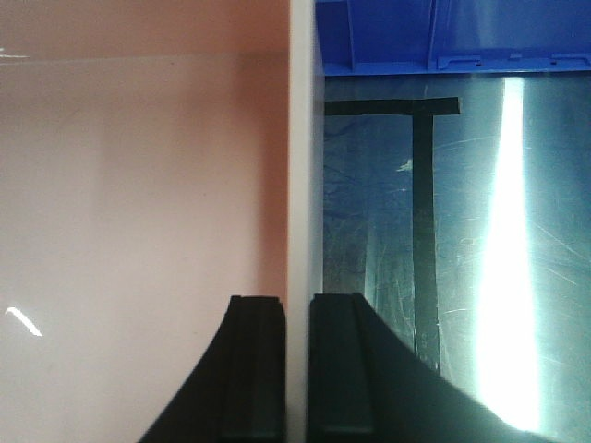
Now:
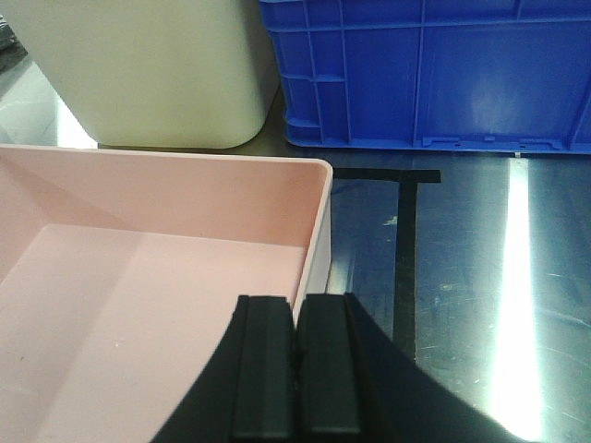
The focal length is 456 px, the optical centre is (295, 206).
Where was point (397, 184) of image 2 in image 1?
[410, 118]
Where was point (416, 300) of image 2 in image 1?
[437, 258]
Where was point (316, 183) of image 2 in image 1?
moved
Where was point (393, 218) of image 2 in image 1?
[408, 161]
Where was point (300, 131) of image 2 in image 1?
hidden
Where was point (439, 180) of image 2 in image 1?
[457, 111]
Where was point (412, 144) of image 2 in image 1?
[426, 66]
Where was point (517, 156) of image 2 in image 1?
[546, 76]
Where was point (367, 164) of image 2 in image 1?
[374, 95]
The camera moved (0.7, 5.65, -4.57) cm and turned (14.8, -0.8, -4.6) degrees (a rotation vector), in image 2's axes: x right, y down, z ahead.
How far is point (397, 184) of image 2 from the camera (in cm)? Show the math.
In image 1: (410, 118)
Lens distortion: small
Corrected for the turn = (410, 118) rotated by (-14.8, 0.8, 4.6) degrees = (417, 246)
Disparity in y = 246 - 184 = 62 px
Pixels from centre = 246 - 206 = 40 px
Depth = (focal length · move down - pixels from centre · move ahead) / disparity = (456 · 5.65 - 40 · (-4.57)) / 62 = (2576.4 - (-182.8)) / 62 = 2759.2 / 62 = 44.5 cm
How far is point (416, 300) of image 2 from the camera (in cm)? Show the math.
In image 1: (437, 258)
Lens distortion: small
Corrected for the turn = (437, 258) rotated by (-14.8, 0.8, 4.6) degrees = (444, 397)
Disparity in y = 397 - 300 = 97 px
Pixels from centre = 397 - 206 = 191 px
Depth = (focal length · move down - pixels from centre · move ahead) / disparity = (456 · 5.65 - 191 · (-4.57)) / 97 = (2576.4 - (-872.87)) / 97 = 3449.27 / 97 = 35.6 cm
